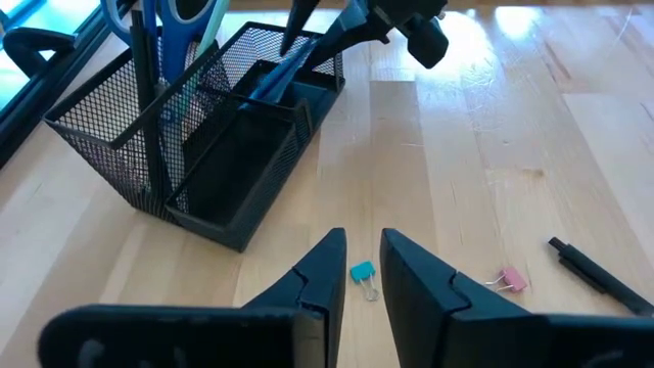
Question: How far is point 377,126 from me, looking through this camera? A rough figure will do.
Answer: 31 cm

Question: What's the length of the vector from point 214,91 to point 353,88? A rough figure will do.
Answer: 14 cm

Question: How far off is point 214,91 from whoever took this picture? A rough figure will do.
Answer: 27 cm

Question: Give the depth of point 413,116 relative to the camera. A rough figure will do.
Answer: 32 cm

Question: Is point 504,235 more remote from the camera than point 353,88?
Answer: no

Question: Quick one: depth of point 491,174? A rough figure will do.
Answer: 27 cm

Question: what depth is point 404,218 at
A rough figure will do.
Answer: 25 cm

